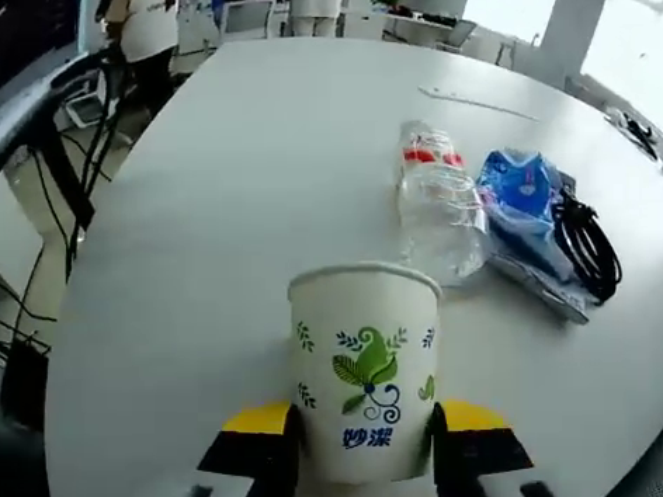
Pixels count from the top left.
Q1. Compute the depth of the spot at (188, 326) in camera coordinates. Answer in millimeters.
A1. It's about 165 millimeters away.

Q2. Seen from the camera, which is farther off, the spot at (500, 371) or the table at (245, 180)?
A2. The table at (245, 180) is the farther one.

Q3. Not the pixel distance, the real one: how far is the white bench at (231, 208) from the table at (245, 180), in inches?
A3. They're about 1.5 inches apart.

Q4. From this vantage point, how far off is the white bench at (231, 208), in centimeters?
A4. The white bench at (231, 208) sits about 23.3 centimeters away.

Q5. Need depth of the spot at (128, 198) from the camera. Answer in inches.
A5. It's 9.6 inches away.

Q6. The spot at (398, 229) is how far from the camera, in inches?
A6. Roughly 8.8 inches.

